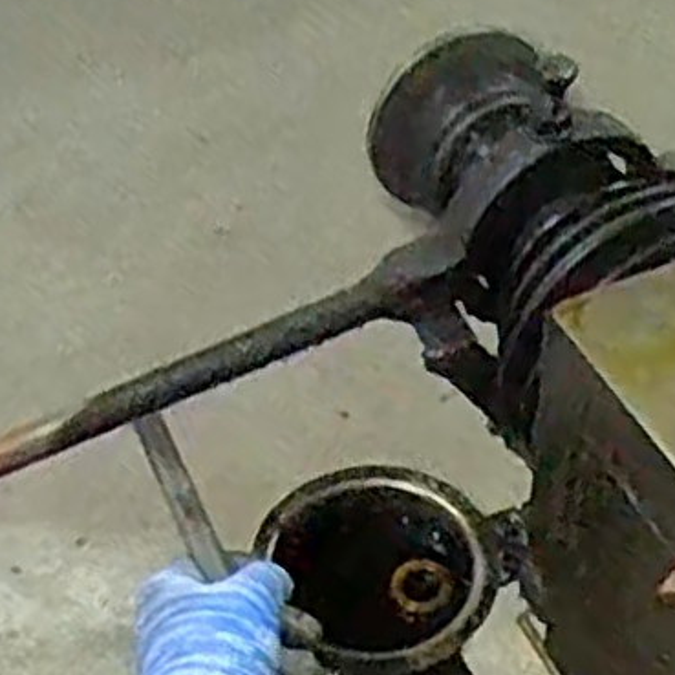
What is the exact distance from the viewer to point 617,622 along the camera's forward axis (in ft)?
1.53

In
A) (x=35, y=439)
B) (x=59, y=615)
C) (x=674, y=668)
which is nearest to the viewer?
(x=674, y=668)

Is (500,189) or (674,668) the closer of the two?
(674,668)

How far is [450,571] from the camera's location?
0.66 m

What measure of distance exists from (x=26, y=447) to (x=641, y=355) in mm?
272

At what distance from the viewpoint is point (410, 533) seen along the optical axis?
2.206ft

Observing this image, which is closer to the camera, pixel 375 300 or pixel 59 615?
pixel 375 300

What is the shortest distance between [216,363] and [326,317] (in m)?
0.06

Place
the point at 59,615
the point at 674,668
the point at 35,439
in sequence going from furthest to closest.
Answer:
the point at 59,615 > the point at 35,439 > the point at 674,668

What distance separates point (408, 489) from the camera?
683 millimetres

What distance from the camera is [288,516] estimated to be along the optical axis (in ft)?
2.23

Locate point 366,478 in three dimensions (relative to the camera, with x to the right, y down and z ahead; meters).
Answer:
(0.017, 0.081, 0.686)

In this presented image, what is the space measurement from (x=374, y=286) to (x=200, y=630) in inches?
7.42

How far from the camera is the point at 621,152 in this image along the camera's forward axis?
0.57m

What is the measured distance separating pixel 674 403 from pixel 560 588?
5.29 inches

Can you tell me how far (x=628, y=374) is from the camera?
16.18 inches

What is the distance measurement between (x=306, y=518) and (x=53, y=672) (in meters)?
1.04

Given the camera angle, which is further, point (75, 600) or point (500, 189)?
point (75, 600)

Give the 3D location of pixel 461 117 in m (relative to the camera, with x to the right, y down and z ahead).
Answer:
(0.062, -0.108, 0.597)

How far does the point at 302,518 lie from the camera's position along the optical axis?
2.227 ft

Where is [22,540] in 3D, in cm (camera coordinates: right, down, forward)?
(-42.5, 27.5, 162.5)

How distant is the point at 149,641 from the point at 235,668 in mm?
50

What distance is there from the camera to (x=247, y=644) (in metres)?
0.49
